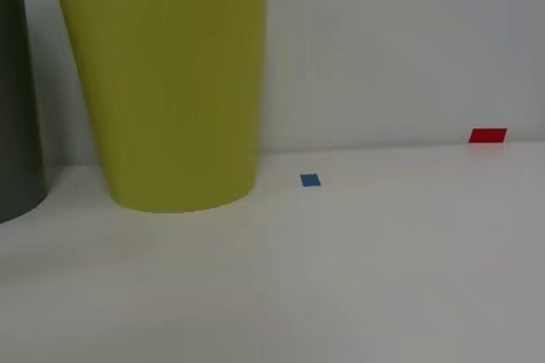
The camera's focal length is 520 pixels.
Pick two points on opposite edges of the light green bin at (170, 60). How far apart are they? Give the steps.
Actual span ≈ 16.7 cm
Opposite edges: (79, 76), (262, 70)
Span in the image = √((262 - 79)² + (76 - 70)²) = 183 px
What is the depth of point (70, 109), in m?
0.625
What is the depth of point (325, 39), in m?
0.592
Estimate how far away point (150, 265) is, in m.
0.407
